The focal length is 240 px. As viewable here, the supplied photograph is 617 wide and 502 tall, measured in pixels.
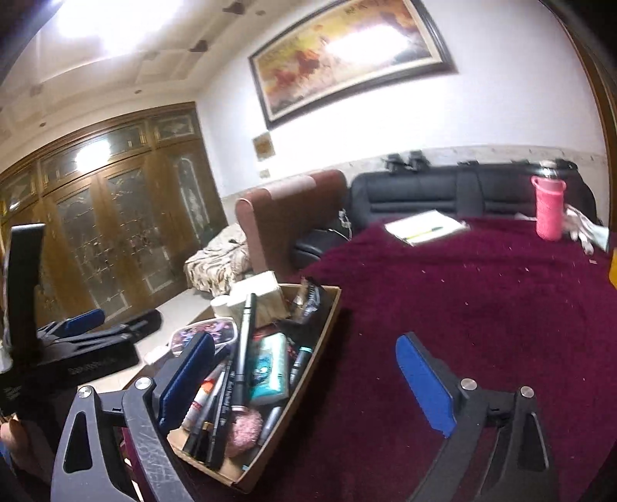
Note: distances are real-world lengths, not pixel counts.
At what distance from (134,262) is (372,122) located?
2955mm

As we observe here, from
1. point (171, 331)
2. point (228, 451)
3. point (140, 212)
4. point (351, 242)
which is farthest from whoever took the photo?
point (140, 212)

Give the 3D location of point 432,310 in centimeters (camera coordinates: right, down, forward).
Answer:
(17.7, 6.1, 29.1)

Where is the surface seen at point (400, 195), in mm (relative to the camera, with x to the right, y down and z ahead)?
(631, -466, 1427)

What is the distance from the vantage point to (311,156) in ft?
6.759

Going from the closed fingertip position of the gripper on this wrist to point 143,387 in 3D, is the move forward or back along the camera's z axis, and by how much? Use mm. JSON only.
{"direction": "back", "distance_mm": 65}

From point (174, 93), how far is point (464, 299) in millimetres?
3945

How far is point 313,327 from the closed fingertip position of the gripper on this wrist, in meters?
0.144

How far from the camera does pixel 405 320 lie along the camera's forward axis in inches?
11.50

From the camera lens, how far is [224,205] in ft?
10.801

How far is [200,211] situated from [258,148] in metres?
1.255

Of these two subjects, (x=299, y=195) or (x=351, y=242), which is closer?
(x=351, y=242)

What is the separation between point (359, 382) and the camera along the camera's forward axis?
0.224 m

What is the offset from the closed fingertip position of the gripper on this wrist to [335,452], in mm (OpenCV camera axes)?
(25, 122, 25)

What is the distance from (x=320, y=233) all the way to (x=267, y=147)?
142.5cm

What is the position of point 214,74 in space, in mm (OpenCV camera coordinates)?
(-1250, -2654, 2283)

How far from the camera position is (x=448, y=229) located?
513mm

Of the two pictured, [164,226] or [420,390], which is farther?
[164,226]

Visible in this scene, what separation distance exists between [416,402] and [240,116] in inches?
119.85

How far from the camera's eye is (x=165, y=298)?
8.774 feet

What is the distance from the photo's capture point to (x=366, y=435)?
163mm

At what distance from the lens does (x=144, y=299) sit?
2.467 meters

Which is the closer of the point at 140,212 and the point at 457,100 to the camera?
the point at 457,100

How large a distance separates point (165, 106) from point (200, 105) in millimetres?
566

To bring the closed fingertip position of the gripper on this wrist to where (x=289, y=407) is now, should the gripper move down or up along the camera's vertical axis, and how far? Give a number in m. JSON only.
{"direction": "down", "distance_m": 0.087}

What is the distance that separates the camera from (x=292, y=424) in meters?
0.192

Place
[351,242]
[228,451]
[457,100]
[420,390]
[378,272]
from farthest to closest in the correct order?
[457,100] > [351,242] > [378,272] > [228,451] > [420,390]
